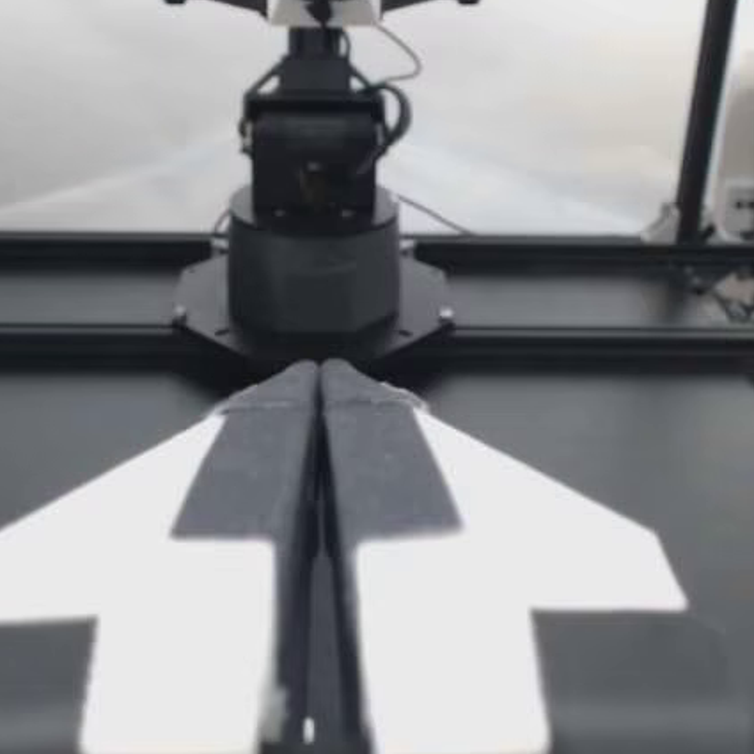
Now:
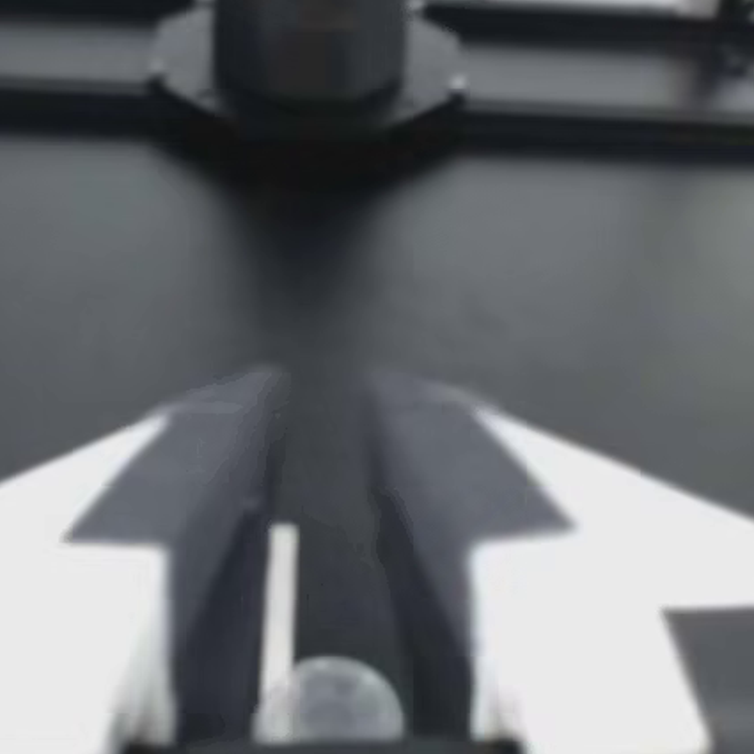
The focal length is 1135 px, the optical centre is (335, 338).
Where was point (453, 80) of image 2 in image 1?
[443, 310]
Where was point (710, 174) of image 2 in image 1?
[679, 383]
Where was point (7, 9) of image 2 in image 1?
[45, 264]
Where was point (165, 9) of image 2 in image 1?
[186, 260]
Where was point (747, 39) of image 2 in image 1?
[707, 262]
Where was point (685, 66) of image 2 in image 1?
[653, 288]
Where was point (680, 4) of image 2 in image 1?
[644, 234]
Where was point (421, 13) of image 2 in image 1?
[411, 252]
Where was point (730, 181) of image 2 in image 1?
[697, 389]
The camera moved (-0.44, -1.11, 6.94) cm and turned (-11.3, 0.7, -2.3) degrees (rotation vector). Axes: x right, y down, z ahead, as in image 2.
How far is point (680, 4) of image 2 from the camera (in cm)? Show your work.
In image 1: (644, 234)
Lens distortion: small
Without the rotation = (644, 234) rotated by (11.3, -0.7, 2.3) degrees = (649, 15)
Parallax in x = 649 - 680 = -31 px
Pixels from centre = 649 - 335 = 314 px
Depth = (focal length * move right - pixels from centre * move ahead) / parallax = (1135 * (-0.44) - 314 * 6.94) / (-31) = (-499.4 - 2179.16) / (-31) = -2678.56 / (-31) = 86.4 cm
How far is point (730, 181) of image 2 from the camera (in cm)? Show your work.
In image 1: (697, 389)
Lens distortion: small
Without the rotation = (697, 389) rotated by (11.3, -0.7, 2.3) degrees = (687, 178)
Parallax in x = 687 - 730 = -43 px
Pixels from centre = 687 - 335 = 352 px
Depth = (focal length * move right - pixels from centre * move ahead) / parallax = (1135 * (-0.44) - 352 * 6.94) / (-43) = (-499.4 - 2442.88) / (-43) = -2942.28 / (-43) = 68.4 cm
